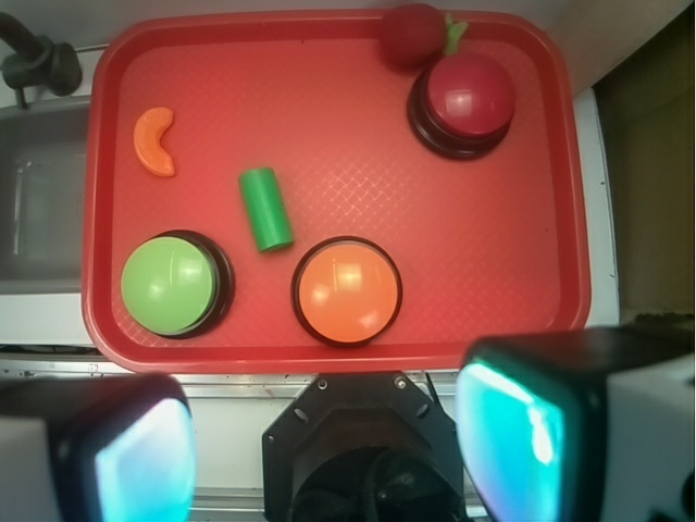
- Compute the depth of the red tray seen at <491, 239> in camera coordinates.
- about 0.302 metres
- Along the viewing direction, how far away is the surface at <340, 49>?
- about 0.317 metres
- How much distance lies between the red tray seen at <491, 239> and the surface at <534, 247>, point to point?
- about 0.039 metres
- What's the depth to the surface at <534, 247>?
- about 0.302 metres
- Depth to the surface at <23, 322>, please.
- about 0.302 metres
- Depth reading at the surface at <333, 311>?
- about 0.247 metres
